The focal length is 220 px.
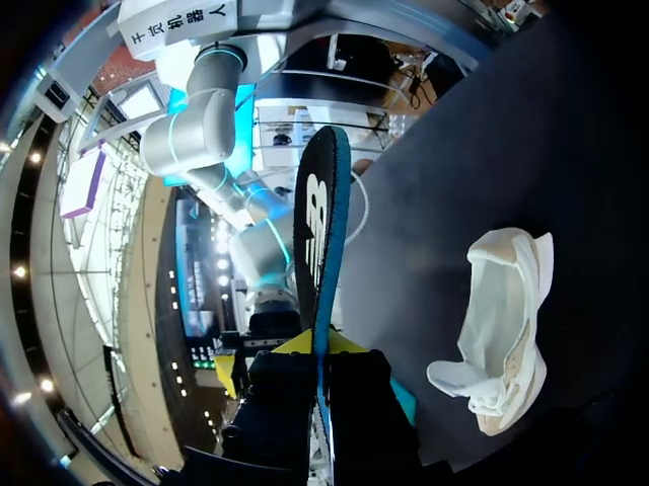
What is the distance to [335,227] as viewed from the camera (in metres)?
0.077

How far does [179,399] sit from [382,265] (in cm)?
741.8

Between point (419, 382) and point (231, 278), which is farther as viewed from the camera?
point (231, 278)

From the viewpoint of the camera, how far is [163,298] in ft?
16.285

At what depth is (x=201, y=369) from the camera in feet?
18.396

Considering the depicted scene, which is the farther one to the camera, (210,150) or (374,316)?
(374,316)

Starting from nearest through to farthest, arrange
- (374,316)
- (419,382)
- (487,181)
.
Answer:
(487,181) < (419,382) < (374,316)

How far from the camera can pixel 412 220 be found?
44.8 centimetres

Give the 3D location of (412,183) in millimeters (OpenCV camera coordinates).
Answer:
(199, -143, 432)

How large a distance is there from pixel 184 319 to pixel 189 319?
0.180 meters

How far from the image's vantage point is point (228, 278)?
602.2 centimetres

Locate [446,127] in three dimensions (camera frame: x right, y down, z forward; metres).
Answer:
(0.224, -0.219, 0.295)

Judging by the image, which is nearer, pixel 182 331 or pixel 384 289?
pixel 384 289

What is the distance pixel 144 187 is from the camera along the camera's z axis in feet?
14.101

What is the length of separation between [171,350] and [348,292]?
6778 millimetres

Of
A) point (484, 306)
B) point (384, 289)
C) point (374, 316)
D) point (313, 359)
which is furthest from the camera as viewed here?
point (374, 316)

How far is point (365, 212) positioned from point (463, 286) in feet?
1.351

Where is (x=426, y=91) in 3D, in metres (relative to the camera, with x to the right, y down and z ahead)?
(0.763, -1.154, 1.127)

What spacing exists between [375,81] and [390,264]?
1.888m

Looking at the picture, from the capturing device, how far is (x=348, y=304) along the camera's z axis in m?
0.925

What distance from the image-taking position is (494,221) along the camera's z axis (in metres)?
0.235

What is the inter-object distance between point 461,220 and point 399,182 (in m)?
0.218

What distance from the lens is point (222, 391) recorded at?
5.624m
